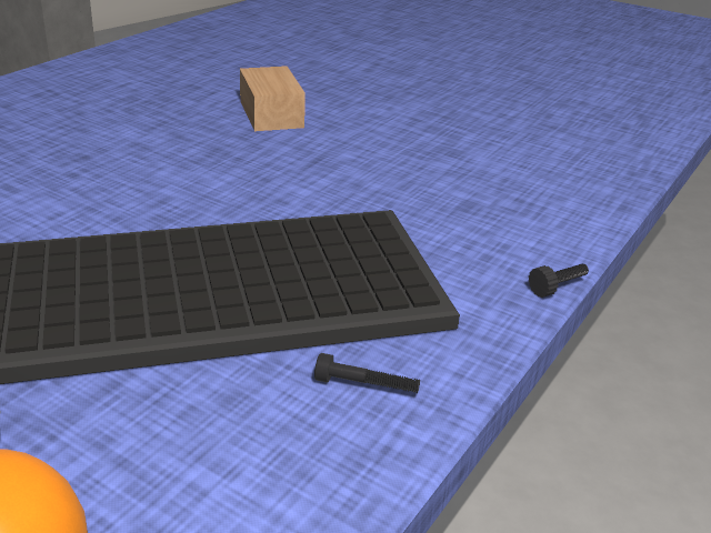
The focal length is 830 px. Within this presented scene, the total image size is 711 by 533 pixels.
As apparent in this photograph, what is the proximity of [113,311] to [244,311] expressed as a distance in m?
0.075

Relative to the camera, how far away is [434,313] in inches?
19.24

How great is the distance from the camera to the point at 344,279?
1.668 feet

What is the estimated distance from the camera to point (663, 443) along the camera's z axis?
146.2cm

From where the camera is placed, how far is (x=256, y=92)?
0.724 metres

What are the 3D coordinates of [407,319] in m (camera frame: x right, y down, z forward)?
(0.030, 0.031, 0.484)

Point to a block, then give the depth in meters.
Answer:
(272,98), 0.723 meters

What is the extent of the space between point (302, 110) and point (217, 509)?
0.441m

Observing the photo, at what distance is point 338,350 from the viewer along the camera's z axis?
476 mm

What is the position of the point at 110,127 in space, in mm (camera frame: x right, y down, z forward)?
(-216, -123, 726)

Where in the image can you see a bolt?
(550,280)

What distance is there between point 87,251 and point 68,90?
33.6 cm

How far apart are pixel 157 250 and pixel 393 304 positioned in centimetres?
15.6

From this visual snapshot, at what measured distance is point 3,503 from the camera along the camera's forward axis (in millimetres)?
283

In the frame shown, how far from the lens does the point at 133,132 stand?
71.9 cm

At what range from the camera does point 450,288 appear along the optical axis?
538 millimetres
